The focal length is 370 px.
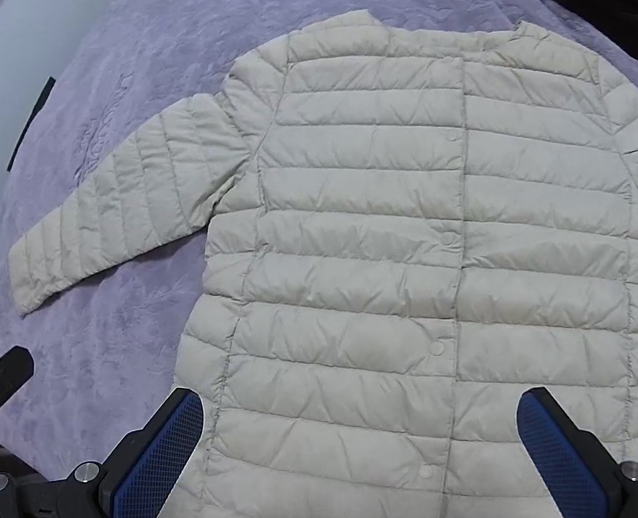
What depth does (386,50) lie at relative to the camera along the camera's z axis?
0.308m

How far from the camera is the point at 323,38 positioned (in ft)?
1.066

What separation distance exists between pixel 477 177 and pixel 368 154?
88 millimetres

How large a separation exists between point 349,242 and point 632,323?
222mm

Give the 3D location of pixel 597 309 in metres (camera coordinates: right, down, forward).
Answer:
(0.193, 0.033, 0.203)

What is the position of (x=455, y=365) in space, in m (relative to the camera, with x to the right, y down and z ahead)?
(0.089, 0.070, 0.225)

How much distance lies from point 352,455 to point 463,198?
0.201 m

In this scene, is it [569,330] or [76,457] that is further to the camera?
[76,457]

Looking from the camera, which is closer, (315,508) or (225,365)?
(315,508)

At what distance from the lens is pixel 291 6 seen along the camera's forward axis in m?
0.406

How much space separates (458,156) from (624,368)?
0.676ft

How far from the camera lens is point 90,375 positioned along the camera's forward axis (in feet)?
1.085

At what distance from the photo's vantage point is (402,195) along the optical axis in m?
0.272

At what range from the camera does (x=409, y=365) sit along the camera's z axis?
233 millimetres

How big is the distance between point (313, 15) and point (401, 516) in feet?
1.675

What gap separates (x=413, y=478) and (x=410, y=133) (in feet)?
0.852

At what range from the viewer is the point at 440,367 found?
22.7 centimetres

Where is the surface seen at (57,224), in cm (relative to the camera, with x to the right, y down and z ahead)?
(-34.5, -5.1, 39.6)

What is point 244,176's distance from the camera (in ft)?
1.048

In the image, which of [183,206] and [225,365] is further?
[183,206]

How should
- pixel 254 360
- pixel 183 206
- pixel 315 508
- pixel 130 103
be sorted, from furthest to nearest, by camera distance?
pixel 130 103 > pixel 183 206 > pixel 254 360 > pixel 315 508

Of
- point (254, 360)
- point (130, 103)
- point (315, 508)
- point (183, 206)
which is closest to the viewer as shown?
point (315, 508)

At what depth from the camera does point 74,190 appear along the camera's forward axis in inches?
15.75
